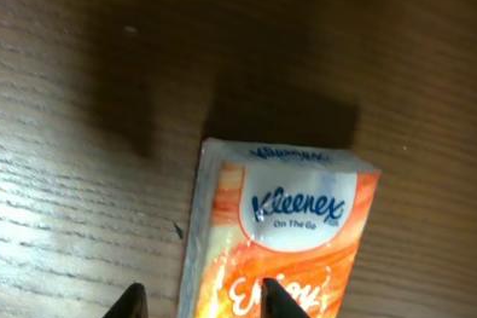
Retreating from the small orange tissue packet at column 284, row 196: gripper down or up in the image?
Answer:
Down.
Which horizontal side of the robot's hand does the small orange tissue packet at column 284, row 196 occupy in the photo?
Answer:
Right.
